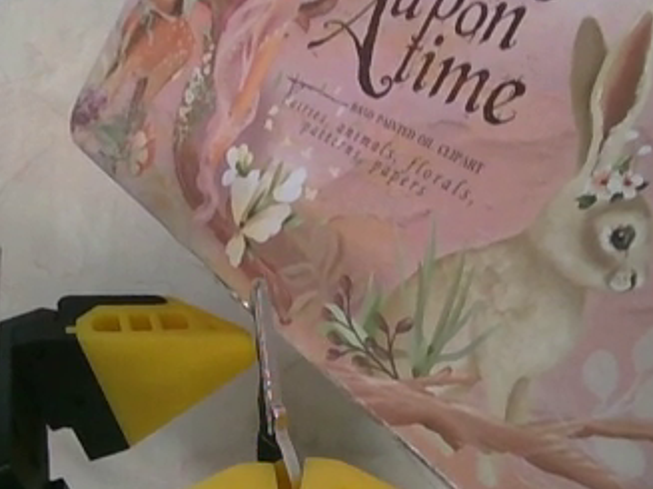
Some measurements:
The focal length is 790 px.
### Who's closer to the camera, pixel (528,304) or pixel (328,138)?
pixel (528,304)

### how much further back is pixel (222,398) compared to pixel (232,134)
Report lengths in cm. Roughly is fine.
10 cm

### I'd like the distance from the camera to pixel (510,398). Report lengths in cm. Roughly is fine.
15 cm

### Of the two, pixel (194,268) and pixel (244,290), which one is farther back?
pixel (194,268)

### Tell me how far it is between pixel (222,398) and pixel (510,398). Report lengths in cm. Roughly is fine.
20 cm

